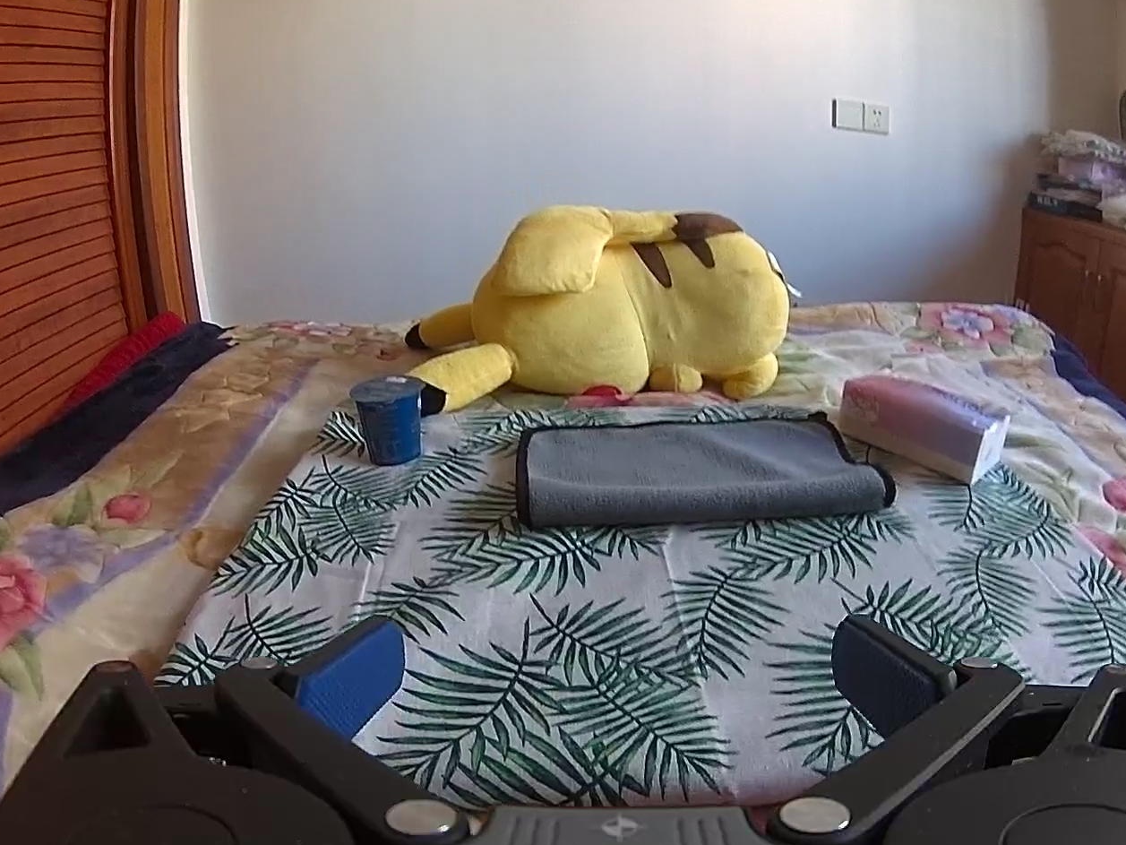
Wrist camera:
Tell me which way the tissue pack should move sideways to be centred in the frame. left
Which way along the image's horizontal axis does the blue cup need to go to meet the yellow plush toy? Reply with left or right. right
What horizontal direction, left or right, takes the tissue pack to the leaf-print cloth near (x=616, y=607) in this picture? left
State whether the tissue pack lies to the right or left of the dark hem as seen in the image. right
Does the leaf-print cloth near (x=616, y=607) have to move farther from or closer to the camera to get to the yellow plush toy? farther
Which way, up or down in the image, would the blue cup have to slide to end up at the leaf-print cloth near (x=616, y=607)? down
